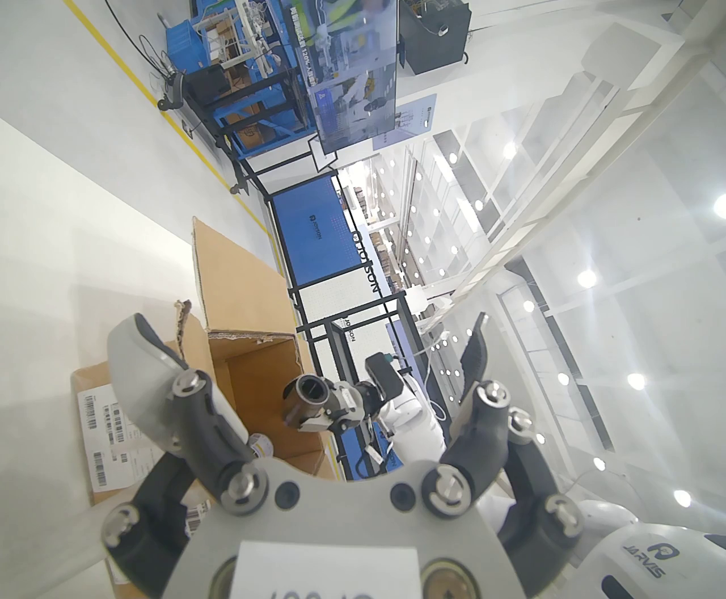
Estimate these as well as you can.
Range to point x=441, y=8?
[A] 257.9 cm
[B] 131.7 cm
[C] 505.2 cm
[A]
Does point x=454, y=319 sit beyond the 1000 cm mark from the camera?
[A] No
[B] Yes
[A]
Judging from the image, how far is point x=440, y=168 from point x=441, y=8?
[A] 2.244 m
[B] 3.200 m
[A]
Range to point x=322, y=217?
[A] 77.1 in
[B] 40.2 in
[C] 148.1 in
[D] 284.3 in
[C]
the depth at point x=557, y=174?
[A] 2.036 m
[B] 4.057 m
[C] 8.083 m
[B]
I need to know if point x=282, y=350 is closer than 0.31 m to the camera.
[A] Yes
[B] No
[B]
